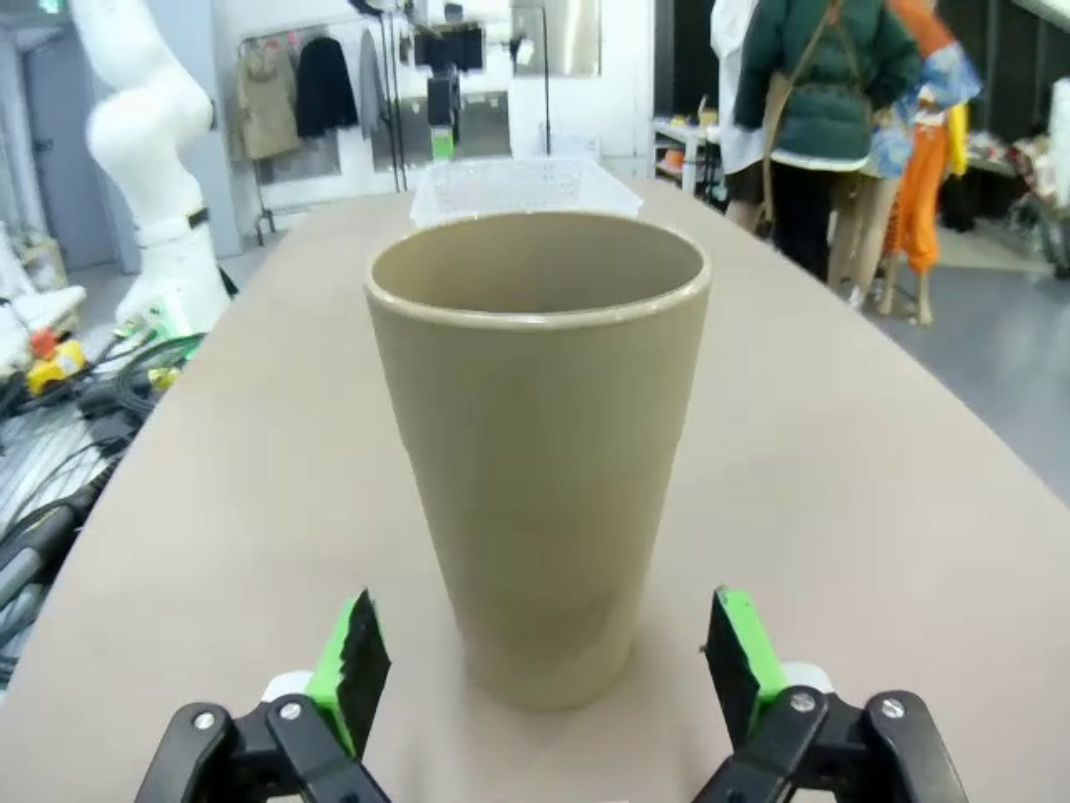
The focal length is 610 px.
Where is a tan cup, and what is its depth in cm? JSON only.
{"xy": [540, 335], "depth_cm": 11.8}
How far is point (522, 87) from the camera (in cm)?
344.1
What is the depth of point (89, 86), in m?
2.699
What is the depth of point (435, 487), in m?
0.157
